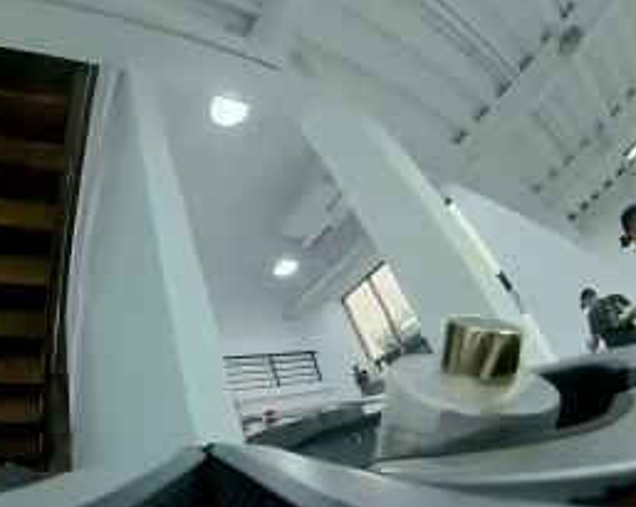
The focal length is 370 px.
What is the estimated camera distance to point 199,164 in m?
4.638

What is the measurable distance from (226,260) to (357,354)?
3202 millimetres

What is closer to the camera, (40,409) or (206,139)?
(40,409)

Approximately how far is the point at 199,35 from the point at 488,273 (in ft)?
4.294

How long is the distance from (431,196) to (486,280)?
36.6 centimetres

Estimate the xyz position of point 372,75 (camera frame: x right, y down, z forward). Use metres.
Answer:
(0.336, -0.981, 2.056)

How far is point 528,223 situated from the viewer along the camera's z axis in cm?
576.7

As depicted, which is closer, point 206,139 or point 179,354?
point 179,354

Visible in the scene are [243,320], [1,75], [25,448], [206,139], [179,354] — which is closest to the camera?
[179,354]

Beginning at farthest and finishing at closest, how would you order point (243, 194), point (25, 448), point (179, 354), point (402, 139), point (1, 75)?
point (243, 194) > point (402, 139) > point (25, 448) > point (1, 75) > point (179, 354)

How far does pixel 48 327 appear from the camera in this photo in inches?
55.08

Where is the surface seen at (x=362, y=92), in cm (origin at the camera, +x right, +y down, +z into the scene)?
(28.1, -90.7, 211.8)

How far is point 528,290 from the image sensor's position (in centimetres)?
574.4

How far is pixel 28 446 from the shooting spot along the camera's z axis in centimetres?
146.9

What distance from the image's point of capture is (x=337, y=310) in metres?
8.008

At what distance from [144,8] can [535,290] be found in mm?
6147

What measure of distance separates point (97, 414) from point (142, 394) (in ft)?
1.940

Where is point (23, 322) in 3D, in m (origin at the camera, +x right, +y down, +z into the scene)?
(-1.338, 0.327, 1.348)

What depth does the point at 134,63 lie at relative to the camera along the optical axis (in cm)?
120.9

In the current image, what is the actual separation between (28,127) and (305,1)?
49.96 inches

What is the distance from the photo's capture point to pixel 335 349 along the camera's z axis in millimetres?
7517

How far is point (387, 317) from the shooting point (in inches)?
281.68

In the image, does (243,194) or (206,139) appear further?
(243,194)
